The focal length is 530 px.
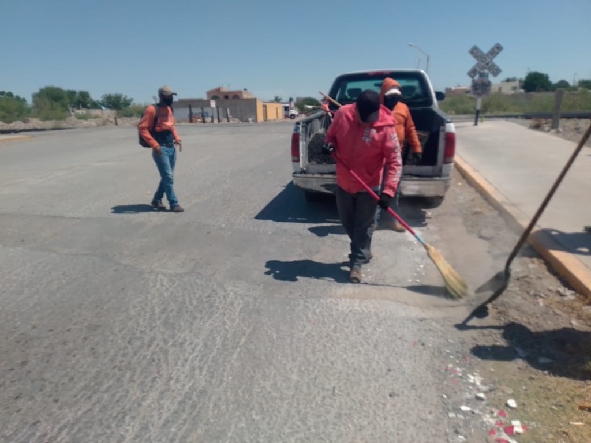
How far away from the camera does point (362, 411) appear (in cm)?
302

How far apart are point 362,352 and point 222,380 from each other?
3.22 ft

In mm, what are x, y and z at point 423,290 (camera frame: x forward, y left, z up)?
(4723, -1145, -615)

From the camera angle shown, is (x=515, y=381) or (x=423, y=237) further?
(x=423, y=237)

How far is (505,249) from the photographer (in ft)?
19.2

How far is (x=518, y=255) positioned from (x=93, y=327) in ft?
13.9

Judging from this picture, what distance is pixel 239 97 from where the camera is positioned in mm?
74312

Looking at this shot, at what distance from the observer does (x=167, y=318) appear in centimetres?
420

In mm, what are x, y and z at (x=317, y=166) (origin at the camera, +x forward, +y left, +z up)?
(7211, -295, 751)

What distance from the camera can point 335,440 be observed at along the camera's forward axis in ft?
9.17

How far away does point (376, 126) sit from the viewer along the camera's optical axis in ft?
15.3

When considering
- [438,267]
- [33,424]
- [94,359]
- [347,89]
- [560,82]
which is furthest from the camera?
[560,82]

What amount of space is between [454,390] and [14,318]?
3383mm

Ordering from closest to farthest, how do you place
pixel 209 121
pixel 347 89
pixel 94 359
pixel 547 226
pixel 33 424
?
1. pixel 33 424
2. pixel 94 359
3. pixel 547 226
4. pixel 347 89
5. pixel 209 121

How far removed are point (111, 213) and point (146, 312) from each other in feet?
12.3

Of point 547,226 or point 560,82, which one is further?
point 560,82

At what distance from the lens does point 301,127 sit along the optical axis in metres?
7.08

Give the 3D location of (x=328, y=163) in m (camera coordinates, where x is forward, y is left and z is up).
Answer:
(7.60, -0.47, 0.83)

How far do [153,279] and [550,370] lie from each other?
11.2 feet

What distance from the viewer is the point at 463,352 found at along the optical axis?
3.67 m

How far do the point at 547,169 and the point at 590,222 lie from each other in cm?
367

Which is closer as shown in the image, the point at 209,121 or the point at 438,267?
the point at 438,267

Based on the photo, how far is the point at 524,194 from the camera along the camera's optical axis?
25.5ft
